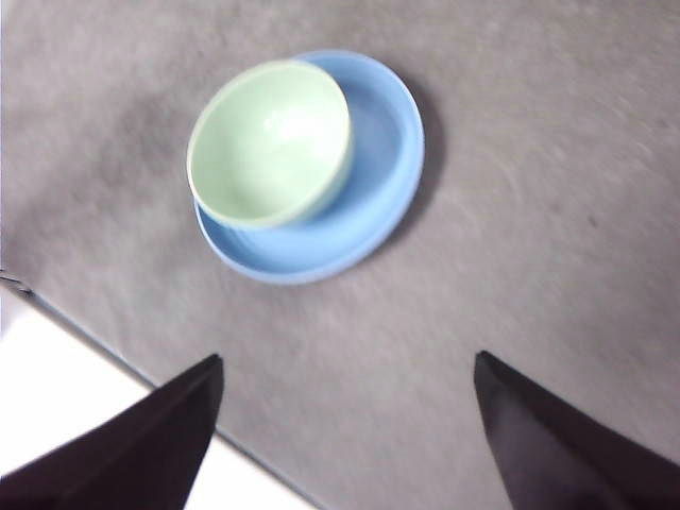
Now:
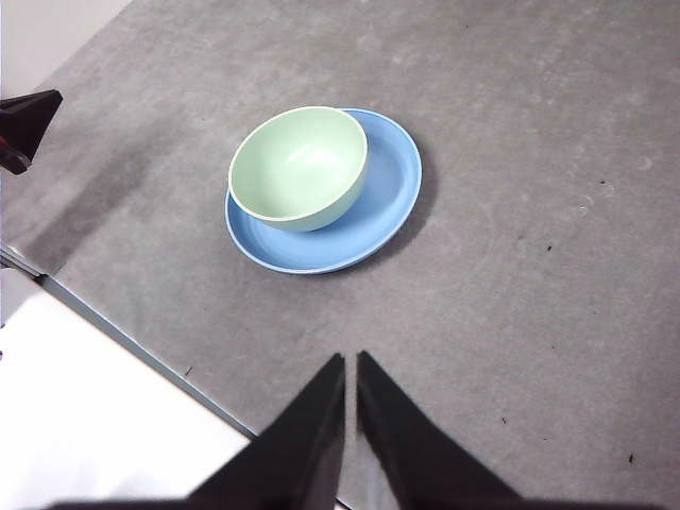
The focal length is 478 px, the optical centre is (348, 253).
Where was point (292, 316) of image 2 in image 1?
[288, 325]
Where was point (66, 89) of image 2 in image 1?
[8, 58]
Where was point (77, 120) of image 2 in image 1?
[26, 96]
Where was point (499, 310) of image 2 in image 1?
[531, 308]
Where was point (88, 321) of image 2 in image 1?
[74, 339]
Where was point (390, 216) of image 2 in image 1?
[389, 192]
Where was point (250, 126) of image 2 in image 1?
[215, 84]
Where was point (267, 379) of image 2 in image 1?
[267, 402]
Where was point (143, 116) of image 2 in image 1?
[96, 82]
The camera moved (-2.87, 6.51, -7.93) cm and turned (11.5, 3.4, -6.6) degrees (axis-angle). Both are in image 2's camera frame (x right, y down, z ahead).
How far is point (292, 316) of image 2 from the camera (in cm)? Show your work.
Same point in image 1: (288, 325)
Lens distortion: small
Without the rotation = (288, 325) rotated by (-11.5, -3.4, 6.6) degrees = (241, 419)
Shift in y = 419 - 316 = 103 px
Pixels from centre = 419 - 253 = 166 px
Depth = (focal length * move down - pixels from centre * move ahead) / shift = (478 * 6.51 - 166 * (-7.93)) / 103 = (3111.78 - (-1316.38)) / 103 = 4428.16 / 103 = 43.0 cm
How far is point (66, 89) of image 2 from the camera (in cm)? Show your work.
Same point in image 1: (8, 58)
Lens distortion: small
Without the rotation = (8, 58) rotated by (-11.5, -3.4, 6.6) degrees = (8, 119)
Shift in x = 8 - 66 = -58 px
Pixels from centre = 8 - 348 = -340 px
Depth = (focal length * move right - pixels from centre * move ahead) / shift = (478 * (-2.87) - (-340) * (-7.93)) / (-58) = (-1371.86 - 2696.2) / (-58) = -4068.06 / (-58) = 70.1 cm
